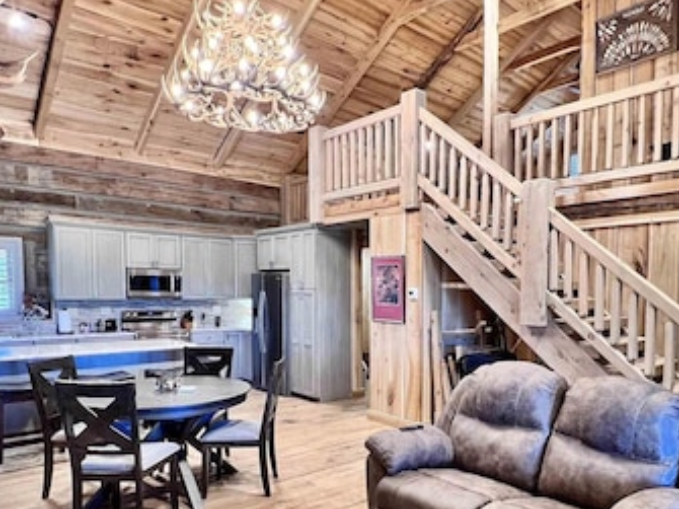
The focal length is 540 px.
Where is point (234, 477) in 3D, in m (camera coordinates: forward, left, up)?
(4.27, 0.81, -1.79)

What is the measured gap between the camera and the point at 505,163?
19.9 feet

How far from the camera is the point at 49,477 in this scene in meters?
3.96

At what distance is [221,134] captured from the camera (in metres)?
8.37

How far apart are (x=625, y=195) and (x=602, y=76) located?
1.73m

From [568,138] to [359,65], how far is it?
339cm

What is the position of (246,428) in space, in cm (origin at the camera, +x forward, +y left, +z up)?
(407, 67, -133)

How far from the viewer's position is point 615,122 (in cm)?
526

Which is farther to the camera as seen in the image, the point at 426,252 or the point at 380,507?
the point at 426,252

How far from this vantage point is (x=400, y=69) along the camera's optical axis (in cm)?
827

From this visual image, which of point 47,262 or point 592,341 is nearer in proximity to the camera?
point 592,341

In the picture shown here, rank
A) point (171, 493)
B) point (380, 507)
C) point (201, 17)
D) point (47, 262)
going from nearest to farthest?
point (380, 507)
point (171, 493)
point (201, 17)
point (47, 262)

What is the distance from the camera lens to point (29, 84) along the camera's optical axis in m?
6.95

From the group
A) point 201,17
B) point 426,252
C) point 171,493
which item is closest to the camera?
point 171,493

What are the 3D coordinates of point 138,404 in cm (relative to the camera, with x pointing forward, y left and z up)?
(361, 126, -99)

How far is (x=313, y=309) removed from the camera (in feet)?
24.0

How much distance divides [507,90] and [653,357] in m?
7.04

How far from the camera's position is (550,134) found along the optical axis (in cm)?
611

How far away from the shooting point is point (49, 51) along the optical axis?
659cm

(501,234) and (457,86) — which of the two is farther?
(457,86)

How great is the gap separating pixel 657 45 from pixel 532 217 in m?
2.77

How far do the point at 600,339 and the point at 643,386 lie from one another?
1.24 m

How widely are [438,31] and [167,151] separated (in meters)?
4.19
